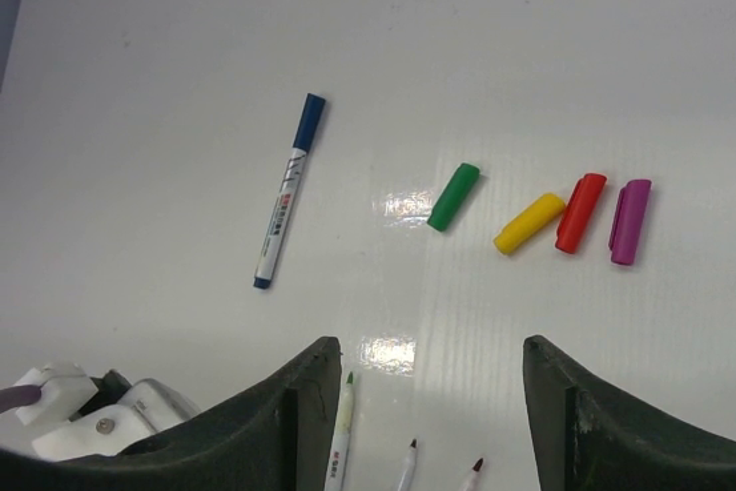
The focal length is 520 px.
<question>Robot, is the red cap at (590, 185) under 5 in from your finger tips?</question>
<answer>no</answer>
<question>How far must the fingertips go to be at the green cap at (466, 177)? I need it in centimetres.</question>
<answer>16.9 cm</answer>
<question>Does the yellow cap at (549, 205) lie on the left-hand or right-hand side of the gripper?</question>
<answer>right</answer>
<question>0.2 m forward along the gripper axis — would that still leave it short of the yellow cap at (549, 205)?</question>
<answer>no</answer>
